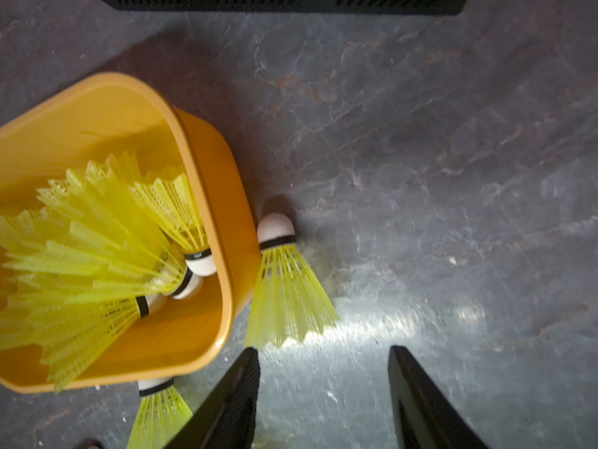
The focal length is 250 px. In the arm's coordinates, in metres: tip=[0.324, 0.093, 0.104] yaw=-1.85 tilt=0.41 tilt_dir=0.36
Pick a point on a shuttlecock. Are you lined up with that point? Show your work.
Shuttlecock: pixel (293, 309)
Where the gripper would land: (357, 275)
Error right in the image ≈ -0.031 m
Error up in the image ≈ -0.007 m
Image right, in the arm's axes = (cos(yaw), sin(yaw)) = (cos(-1.85), sin(-1.85)) = (-0.276, -0.961)
Image up, in the arm's axes = (-sin(yaw), cos(yaw)) = (0.961, -0.276)
Move = error right × image right + error up × image up = -0.031 × (-0.276, -0.961) + (-0.007) × (0.961, -0.276) = (0.002, 0.032) m
Target = tip + move = (0.324, 0.093) + (0.002, 0.032) = (0.326, 0.125) m
Length of the move = √(0.002² + 0.032²) = 0.032 m
Lined up (within 0.02 m)? 0.032 ≥ 0.02, so no
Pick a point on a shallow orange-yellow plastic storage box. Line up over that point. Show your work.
Shallow orange-yellow plastic storage box: pixel (109, 116)
Where the gripper would land: (357, 275)
Error right in the image ≈ -0.156 m
Error up in the image ≈ 0.102 m
Image right, in the arm's axes = (cos(yaw), sin(yaw)) = (cos(-1.85), sin(-1.85)) = (-0.276, -0.961)
Image up, in the arm's axes = (-sin(yaw), cos(yaw)) = (0.961, -0.276)
Move = error right × image right + error up × image up = -0.156 × (-0.276, -0.961) + 0.102 × (0.961, -0.276) = (0.141, 0.122) m
Target = tip + move = (0.324, 0.093) + (0.141, 0.122) = (0.465, 0.215) m
Length of the move = √(0.141² + 0.122²) = 0.186 m
Lined up before moving (within 0.02 m)? 0.186 ≥ 0.02, so no
